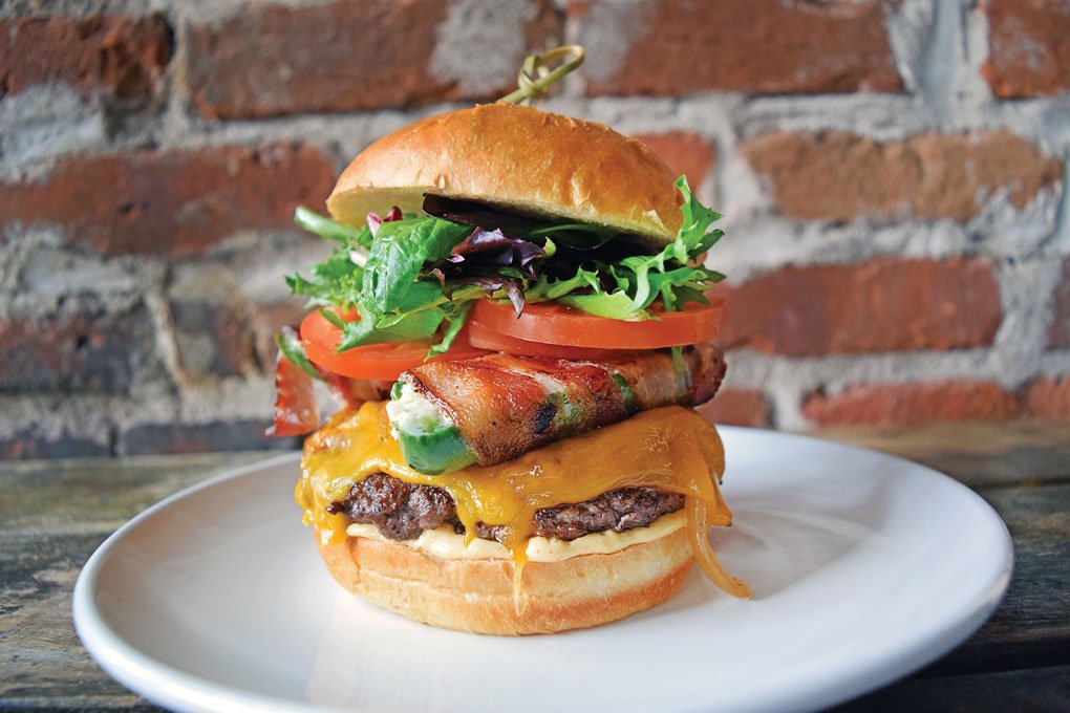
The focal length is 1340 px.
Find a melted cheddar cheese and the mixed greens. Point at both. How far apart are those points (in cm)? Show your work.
Melted cheddar cheese: pixel (527, 476), depth ~ 36.9 cm
Mixed greens: pixel (495, 266), depth ~ 38.7 cm
Gap in the image plane ~ 6.0 cm
Depth gap = 38.7 - 36.9 = 1.8 cm
Straight-line distance = sqrt(gap in the image plane**2 + depth gap**2) = sqrt(6.0**2 + 1.8**2) = 6.3 cm
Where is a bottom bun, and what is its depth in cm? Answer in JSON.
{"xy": [496, 592], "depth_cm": 37.2}
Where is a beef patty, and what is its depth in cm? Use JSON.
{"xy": [440, 508], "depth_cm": 37.5}
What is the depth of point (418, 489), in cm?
37.9
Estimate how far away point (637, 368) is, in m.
0.40
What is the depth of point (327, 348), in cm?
40.5
